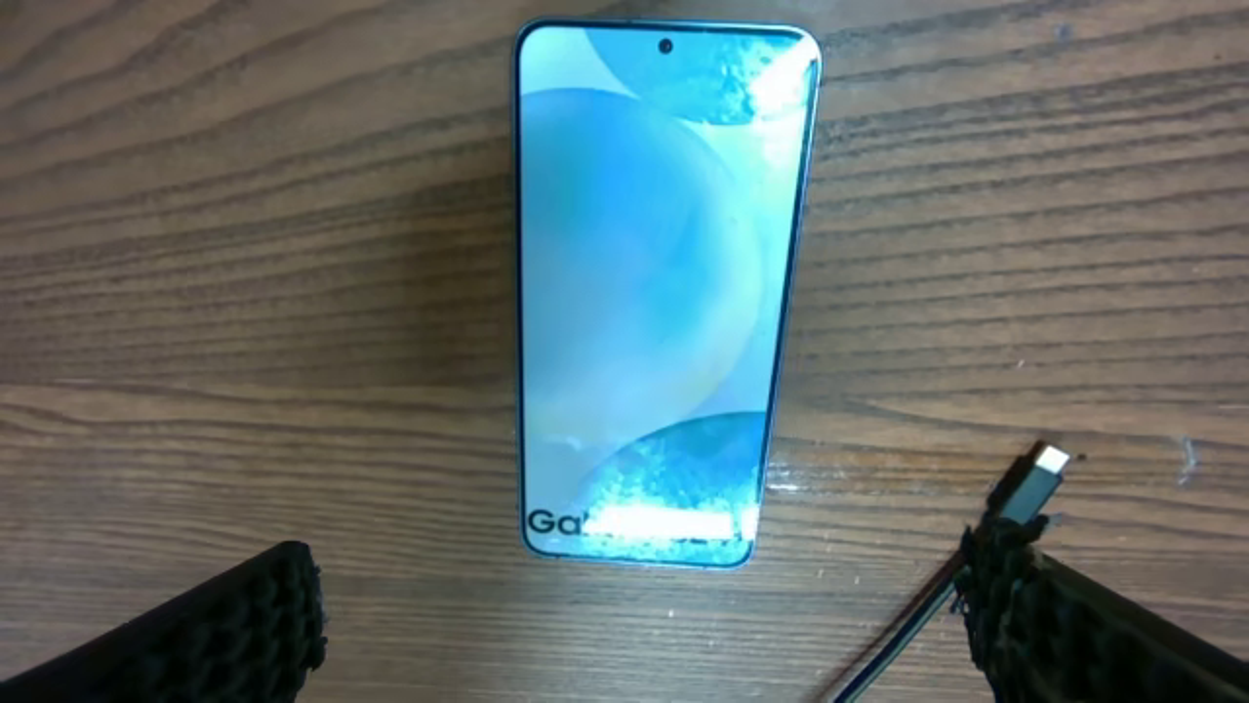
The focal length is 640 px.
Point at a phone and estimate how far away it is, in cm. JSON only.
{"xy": [664, 293], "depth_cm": 17.4}
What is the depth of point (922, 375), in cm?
18.8
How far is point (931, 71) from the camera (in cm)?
16.0
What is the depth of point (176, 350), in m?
0.20
